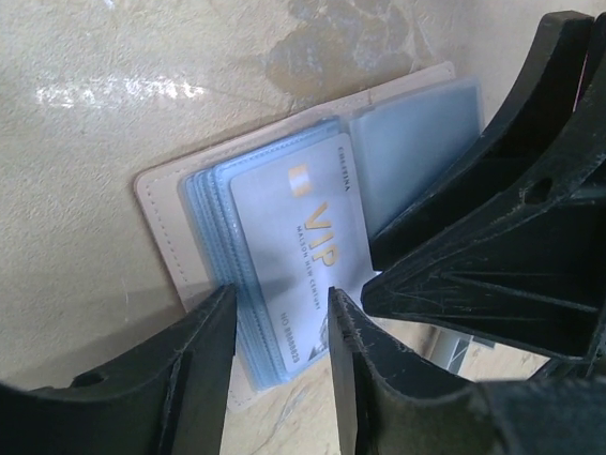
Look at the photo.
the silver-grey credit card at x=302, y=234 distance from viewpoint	160 mm.
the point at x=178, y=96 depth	133 mm.
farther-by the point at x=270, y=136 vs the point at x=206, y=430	58 mm.
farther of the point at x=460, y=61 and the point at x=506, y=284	The point at x=460, y=61.
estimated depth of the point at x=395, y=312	164 mm.
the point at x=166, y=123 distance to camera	132 mm.
